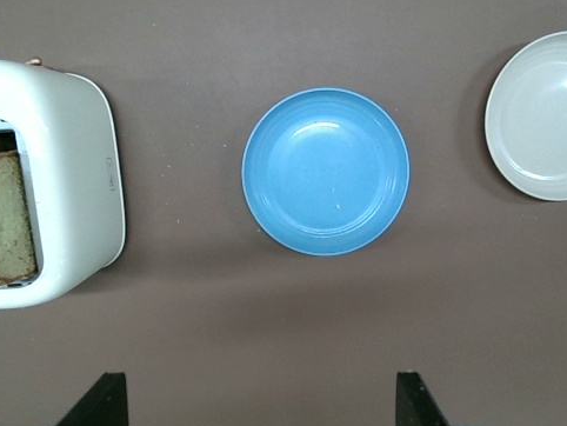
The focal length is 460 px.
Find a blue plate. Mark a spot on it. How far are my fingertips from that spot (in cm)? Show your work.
Where the fingertips would meet: at (263, 381), depth ≈ 16.4 cm
Blue plate: at (326, 157), depth ≈ 55.4 cm
Forward = object depth - fingertip depth = 55.4 - 16.4 = 39.0 cm
Right of the fingertips ≈ 5.2 cm
Down from the fingertips ≈ -12.6 cm
Distance = √(forward² + right² + down²) = √(39.0² + 5.2² + (-12.6)²) = 41.3 cm
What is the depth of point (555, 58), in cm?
53.9
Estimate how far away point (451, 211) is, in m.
0.576
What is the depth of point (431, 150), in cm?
56.3
